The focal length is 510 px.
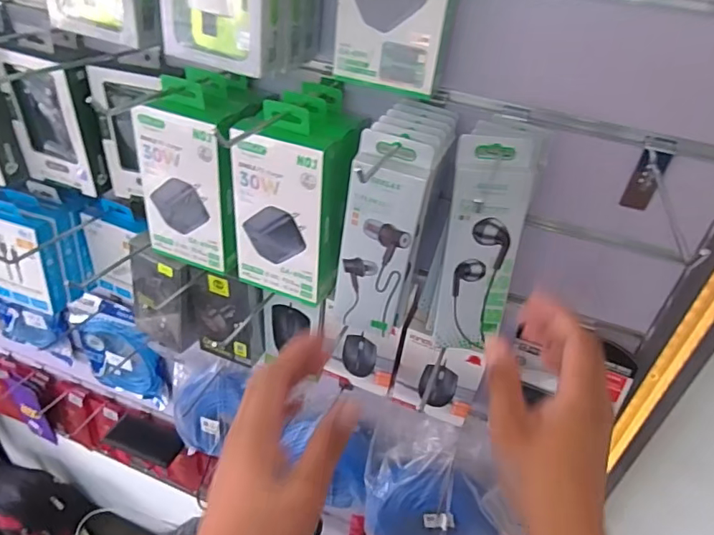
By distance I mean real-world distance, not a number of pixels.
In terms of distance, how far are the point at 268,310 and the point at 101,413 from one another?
611mm

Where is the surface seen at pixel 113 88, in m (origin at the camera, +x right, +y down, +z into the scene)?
(-0.264, -0.195, 0.558)

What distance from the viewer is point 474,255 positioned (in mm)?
443

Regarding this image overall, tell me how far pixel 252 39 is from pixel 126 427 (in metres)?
0.877

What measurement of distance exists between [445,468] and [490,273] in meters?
0.340

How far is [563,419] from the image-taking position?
31.7 centimetres

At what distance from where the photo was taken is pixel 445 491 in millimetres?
668

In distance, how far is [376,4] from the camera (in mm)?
403

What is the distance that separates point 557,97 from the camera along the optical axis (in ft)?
1.686

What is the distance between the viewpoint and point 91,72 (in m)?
0.542

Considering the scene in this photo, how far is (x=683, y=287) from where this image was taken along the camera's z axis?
47.9cm

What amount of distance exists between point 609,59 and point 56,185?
0.647m

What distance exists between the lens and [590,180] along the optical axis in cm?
45.7

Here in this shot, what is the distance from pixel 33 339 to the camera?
0.991 meters

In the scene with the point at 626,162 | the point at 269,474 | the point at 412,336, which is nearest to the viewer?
the point at 269,474

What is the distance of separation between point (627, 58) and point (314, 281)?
0.356 meters

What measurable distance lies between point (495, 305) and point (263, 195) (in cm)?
23.5

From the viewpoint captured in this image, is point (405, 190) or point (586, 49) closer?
point (405, 190)

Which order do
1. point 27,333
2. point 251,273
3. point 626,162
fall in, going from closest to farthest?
point 626,162
point 251,273
point 27,333

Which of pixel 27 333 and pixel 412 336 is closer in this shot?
pixel 412 336

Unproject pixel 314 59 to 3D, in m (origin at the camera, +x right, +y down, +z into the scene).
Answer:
(-0.040, -0.196, 0.479)

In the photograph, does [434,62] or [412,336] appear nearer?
[434,62]

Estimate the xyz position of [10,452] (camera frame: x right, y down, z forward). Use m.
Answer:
(-0.941, 0.502, 1.403)
